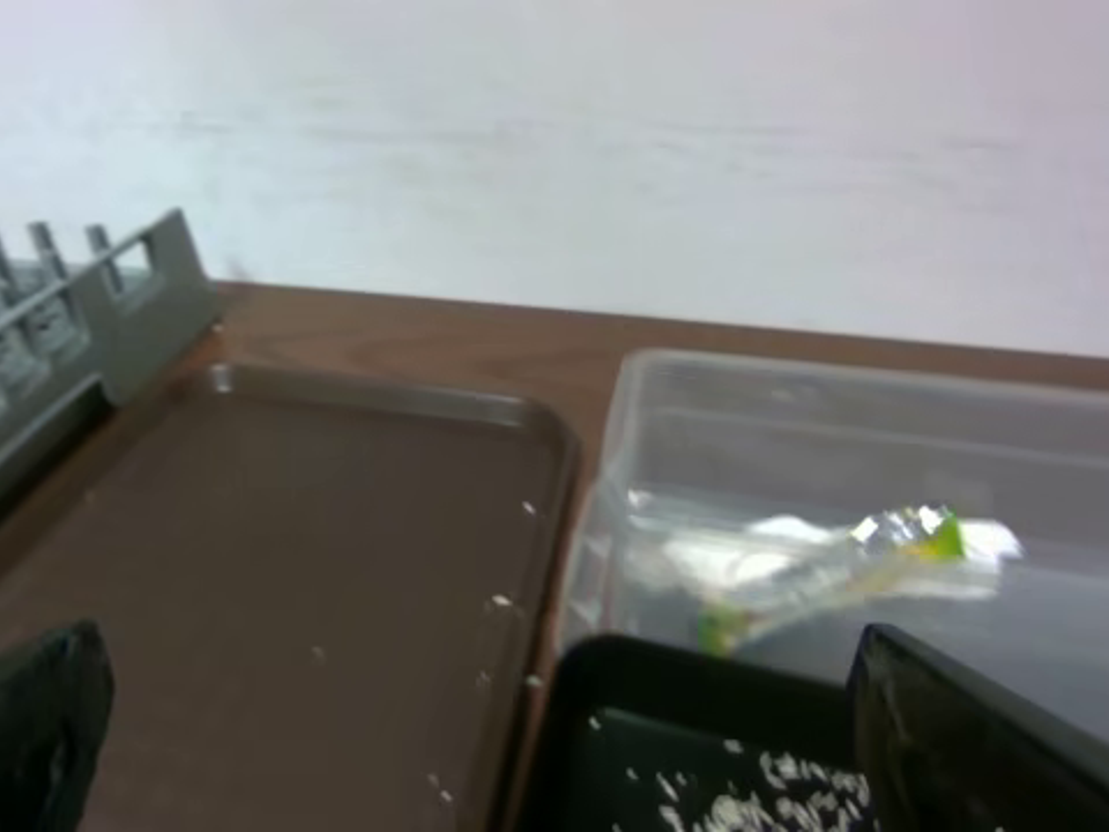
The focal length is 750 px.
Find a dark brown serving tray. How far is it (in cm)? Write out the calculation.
Pixel: (303, 546)
Endpoints: (4, 577), (534, 641)
Apparent size = √((534 - 4)² + (641 - 577)²) = 534 px
Actual size ≈ 28.4 cm
Depth = focal length × actual size / apparent size = 750 × 28.4 / 534 = 39.9 cm
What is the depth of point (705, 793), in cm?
29.4
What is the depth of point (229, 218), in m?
0.672
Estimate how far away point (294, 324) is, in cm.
63.2
